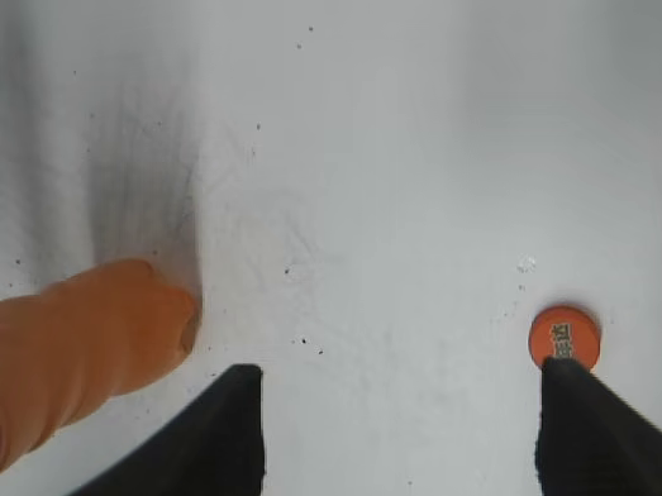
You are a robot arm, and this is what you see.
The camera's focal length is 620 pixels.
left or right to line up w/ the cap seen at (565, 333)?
My answer: right.

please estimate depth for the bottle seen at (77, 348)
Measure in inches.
That's 9.5 in.

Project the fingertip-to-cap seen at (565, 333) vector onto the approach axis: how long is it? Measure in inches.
Around 4.8 in forward.

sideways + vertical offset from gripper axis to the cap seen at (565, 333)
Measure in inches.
It's 2.7 in right and 2.0 in down.

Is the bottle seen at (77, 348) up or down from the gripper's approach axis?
Go down.

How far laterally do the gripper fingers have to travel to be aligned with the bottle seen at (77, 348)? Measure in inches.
Best guess: 4.8 in left.

